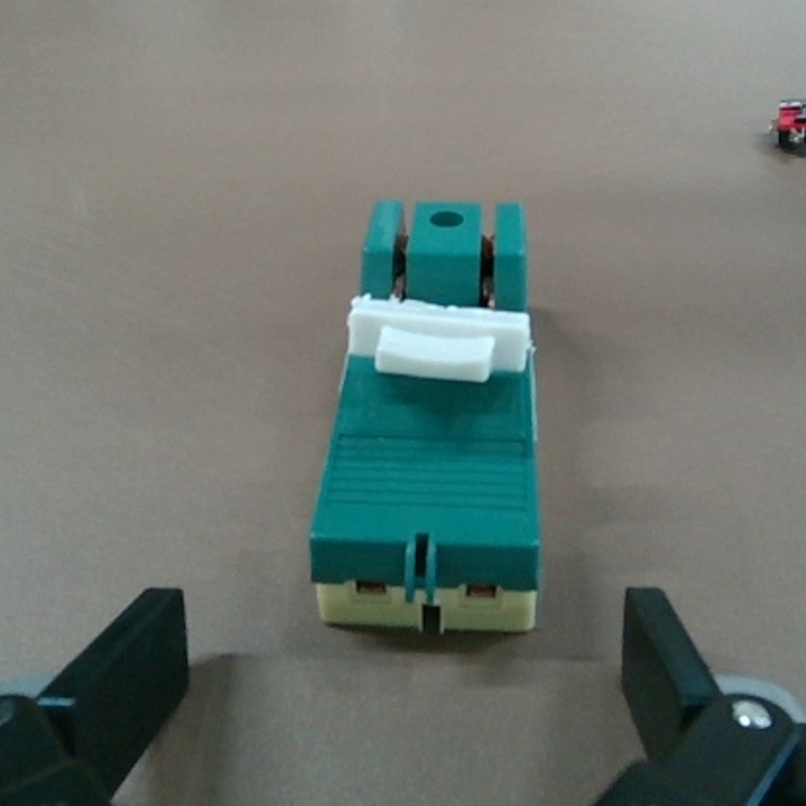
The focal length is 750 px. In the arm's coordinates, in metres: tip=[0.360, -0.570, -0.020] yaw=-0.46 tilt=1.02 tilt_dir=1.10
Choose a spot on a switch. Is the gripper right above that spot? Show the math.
Switch: pixel (428, 459)
Spot straight below the gripper: (405, 633)
Gap right in the picture ≈ 0.006 m
Gap up in the picture ≈ 0.014 m
Picture right, in the arm's axes = (cos(yaw), sin(yaw)) = (cos(-0.46), sin(-0.46)) = (0.896, -0.444)
Picture up, in the arm's axes = (-sin(yaw), cos(yaw)) = (0.444, 0.896)
Move = gap right × picture right + gap up × picture up = 0.006 × (0.896, -0.444) + 0.014 × (0.444, 0.896) = (0.012, 0.010) m
New position = tip + move = (0.360, -0.570) + (0.012, 0.010) = (0.372, -0.560) m
Length of the move = √(0.012² + 0.010²) = 0.016 m
Lined up (within 0.02 m)? 0.016 < 0.02, so yes
